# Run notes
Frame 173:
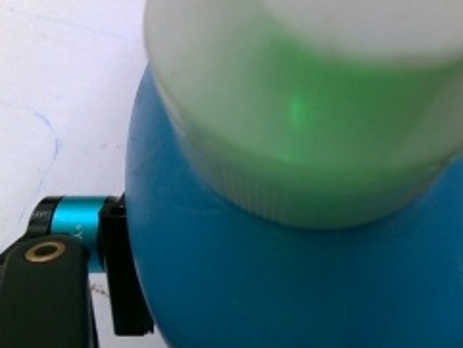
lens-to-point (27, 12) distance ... 30.5 centimetres
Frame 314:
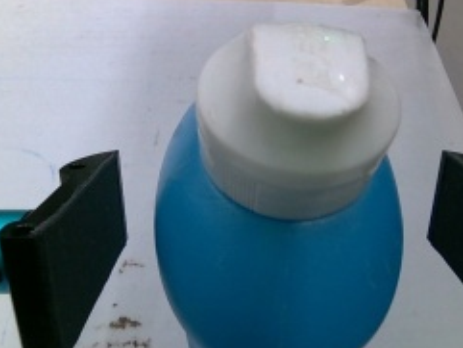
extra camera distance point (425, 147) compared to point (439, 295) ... 6.6 centimetres
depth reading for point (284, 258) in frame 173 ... 6.6 centimetres
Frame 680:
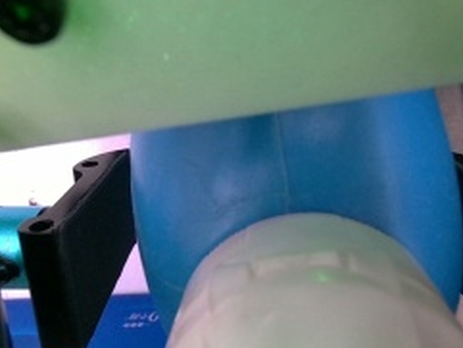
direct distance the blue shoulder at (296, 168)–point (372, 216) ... 1.5 centimetres
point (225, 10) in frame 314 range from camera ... 40.4 centimetres
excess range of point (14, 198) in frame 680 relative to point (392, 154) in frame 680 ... 23.6 centimetres
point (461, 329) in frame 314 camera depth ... 23.1 centimetres
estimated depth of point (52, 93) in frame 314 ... 33.1 centimetres
